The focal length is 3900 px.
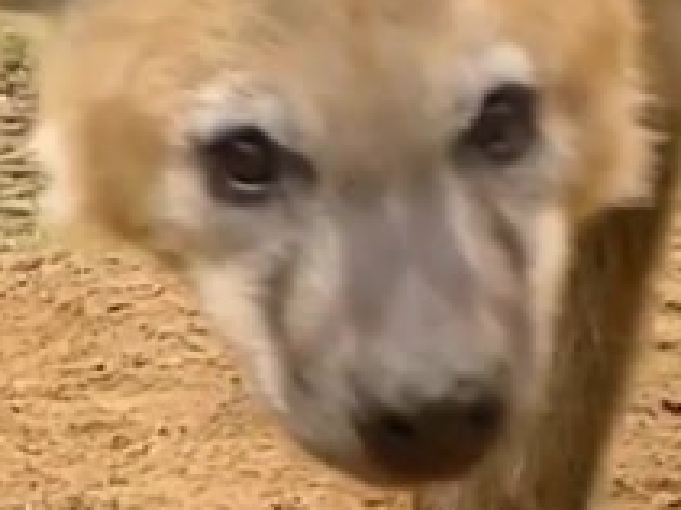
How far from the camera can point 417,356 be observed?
10.2 feet

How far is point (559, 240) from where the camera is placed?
3.35 metres

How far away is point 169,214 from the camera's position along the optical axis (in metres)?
3.32

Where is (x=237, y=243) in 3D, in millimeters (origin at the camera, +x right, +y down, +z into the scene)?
(-87, -9, 3274)

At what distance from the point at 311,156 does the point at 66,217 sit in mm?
373

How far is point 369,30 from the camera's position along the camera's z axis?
3.17 m

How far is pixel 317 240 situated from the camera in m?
3.19

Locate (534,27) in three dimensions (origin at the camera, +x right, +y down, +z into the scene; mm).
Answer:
(161, -190, 3258)

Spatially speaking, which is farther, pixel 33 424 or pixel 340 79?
pixel 33 424

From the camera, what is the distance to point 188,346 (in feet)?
18.4

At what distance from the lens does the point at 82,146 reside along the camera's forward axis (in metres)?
3.39

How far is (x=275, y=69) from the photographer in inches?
125

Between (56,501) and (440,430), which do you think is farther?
(56,501)

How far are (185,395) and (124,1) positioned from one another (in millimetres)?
2145

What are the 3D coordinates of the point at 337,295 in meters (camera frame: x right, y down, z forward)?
(0.00, 0.03, 3.17)

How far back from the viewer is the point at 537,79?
3.24 metres

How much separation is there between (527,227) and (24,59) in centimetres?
478

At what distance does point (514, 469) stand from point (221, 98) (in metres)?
1.17

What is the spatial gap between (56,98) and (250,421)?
76.5 inches

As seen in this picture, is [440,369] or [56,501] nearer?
[440,369]

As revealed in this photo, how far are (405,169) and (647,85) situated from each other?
22.2 inches
